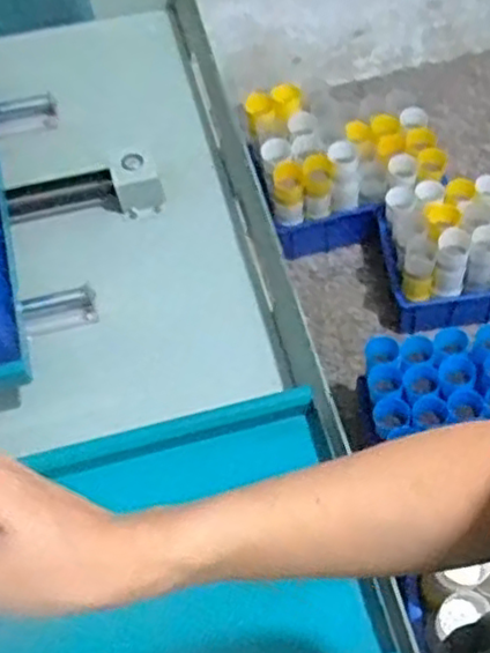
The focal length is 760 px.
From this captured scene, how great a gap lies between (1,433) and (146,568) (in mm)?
592

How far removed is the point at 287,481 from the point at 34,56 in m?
0.94

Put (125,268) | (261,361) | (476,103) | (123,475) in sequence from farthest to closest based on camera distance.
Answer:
(476,103), (125,268), (261,361), (123,475)

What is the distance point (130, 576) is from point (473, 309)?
1323 mm

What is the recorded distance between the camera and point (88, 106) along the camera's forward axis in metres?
1.19

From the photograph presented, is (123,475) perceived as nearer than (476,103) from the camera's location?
Yes

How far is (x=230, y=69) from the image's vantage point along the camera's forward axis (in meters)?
1.88

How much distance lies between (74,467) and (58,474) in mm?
17

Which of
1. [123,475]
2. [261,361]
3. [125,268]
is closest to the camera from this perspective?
[123,475]

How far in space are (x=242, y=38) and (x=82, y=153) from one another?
78.7 cm

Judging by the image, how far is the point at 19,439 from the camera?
34.74 inches

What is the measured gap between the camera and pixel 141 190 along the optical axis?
1041mm

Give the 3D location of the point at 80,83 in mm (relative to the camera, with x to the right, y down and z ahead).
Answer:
(-218, -321, 1191)

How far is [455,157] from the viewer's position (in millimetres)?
1867

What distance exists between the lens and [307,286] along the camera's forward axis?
1676mm

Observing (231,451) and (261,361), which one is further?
(261,361)

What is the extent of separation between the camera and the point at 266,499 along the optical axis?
1.162ft

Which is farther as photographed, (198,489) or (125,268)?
(125,268)

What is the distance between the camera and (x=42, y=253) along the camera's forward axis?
1017 millimetres

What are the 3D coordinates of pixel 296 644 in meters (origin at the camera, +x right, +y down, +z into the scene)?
(0.045, 0.288, 0.653)

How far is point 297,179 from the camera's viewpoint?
1587mm

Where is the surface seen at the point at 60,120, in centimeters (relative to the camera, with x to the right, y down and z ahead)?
(-24.3, -26.7, 117.1)

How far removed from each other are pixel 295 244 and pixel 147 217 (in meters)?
0.64
